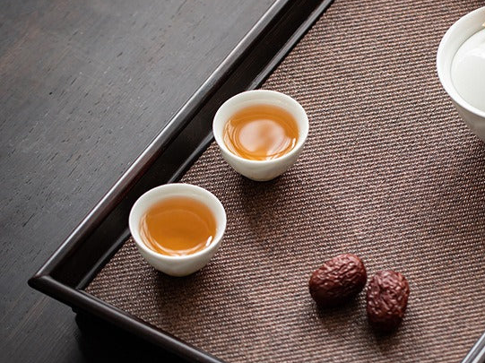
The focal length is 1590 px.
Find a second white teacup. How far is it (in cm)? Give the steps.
Position in the image: (257, 131)
Edge pixels: (244, 176), (274, 90)
Size in the image = √((274 - 244)² + (176 - 90)²) = 91 px
Real size ≈ 5.8 cm
Distance = focal length · real size / size in the image = 1590 · 5.8 / 91 = 101.3 cm
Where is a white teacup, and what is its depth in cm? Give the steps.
Position in the image: (182, 259)
Edge pixels: (172, 184), (182, 275)
Size in the image = √((182 - 172)² + (275 - 184)²) = 92 px
Real size ≈ 5.7 cm
Distance = focal length · real size / size in the image = 1590 · 5.7 / 92 = 98.5 cm
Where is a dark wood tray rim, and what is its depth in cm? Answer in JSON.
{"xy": [248, 75], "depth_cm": 107.8}
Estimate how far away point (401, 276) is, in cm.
98.1
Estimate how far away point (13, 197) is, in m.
1.049
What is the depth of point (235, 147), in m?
1.019
